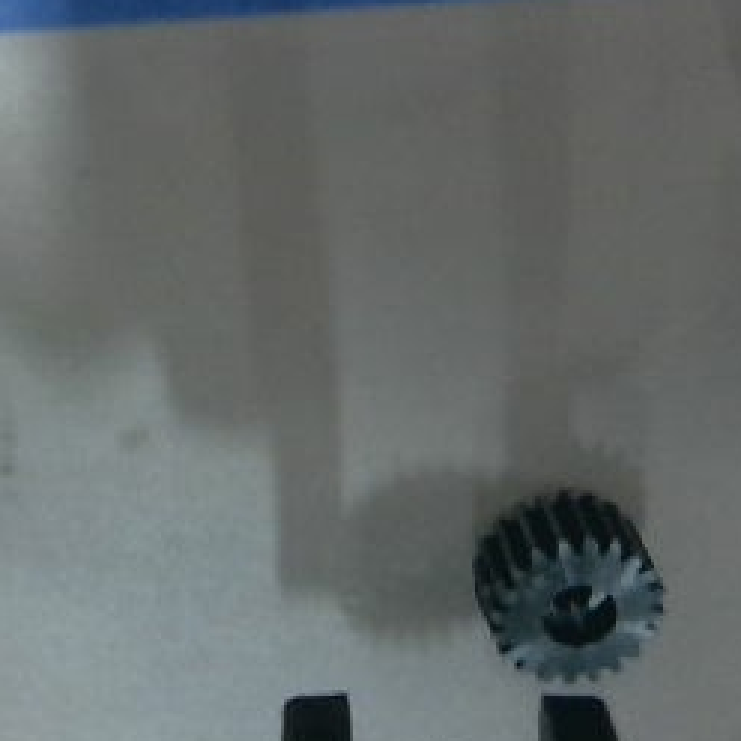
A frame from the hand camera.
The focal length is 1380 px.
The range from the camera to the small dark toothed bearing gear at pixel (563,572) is 16 cm.
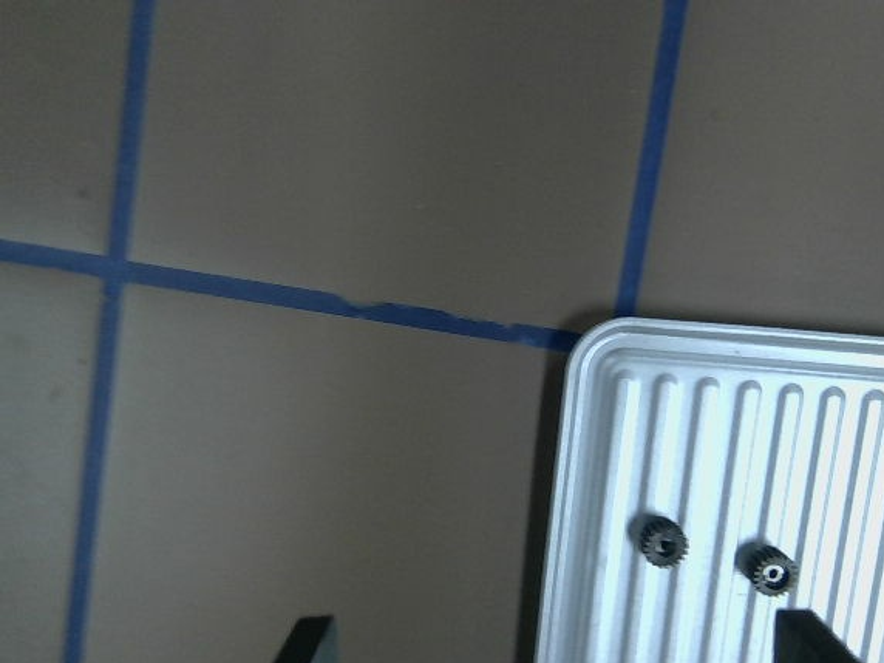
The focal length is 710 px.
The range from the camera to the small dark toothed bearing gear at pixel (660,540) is 34 cm.
